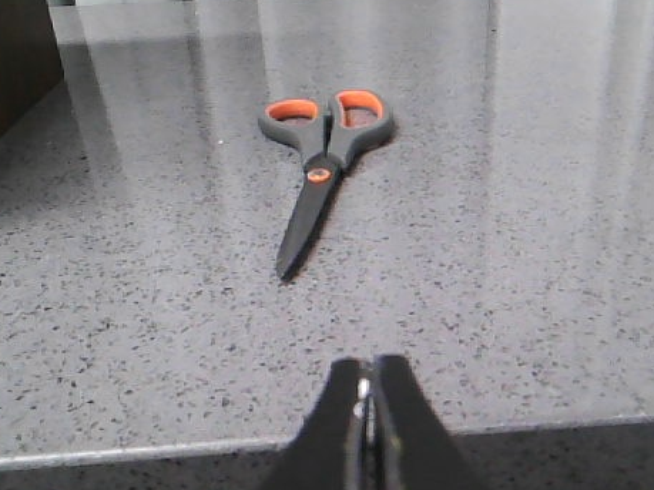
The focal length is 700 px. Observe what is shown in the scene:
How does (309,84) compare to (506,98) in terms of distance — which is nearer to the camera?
(506,98)

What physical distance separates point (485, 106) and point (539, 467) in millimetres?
271

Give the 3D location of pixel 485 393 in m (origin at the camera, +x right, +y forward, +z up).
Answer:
(0.049, 0.215, -0.046)

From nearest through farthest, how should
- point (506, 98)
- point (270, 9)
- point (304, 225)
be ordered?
point (304, 225), point (506, 98), point (270, 9)

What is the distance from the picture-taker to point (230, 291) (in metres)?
0.272

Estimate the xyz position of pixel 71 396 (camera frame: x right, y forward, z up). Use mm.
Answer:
(-80, 228, -47)

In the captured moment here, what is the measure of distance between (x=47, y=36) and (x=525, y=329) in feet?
1.365

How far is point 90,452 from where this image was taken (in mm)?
208

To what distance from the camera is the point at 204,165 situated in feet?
1.234

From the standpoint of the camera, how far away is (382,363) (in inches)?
4.27

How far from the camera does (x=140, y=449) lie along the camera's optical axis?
207 millimetres

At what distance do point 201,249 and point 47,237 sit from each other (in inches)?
2.83

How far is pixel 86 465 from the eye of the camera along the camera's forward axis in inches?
8.16

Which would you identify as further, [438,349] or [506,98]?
[506,98]

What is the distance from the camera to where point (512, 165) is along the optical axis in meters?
0.352

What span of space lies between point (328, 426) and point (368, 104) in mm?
354

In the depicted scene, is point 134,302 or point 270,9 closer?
point 134,302

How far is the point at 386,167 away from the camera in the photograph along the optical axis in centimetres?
36.0

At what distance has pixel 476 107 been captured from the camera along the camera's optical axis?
1.405ft

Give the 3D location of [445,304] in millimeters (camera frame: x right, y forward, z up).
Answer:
(44, 255, -22)

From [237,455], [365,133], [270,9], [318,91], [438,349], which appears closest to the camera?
[237,455]

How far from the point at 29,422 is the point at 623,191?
0.857ft

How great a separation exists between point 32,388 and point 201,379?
54 mm
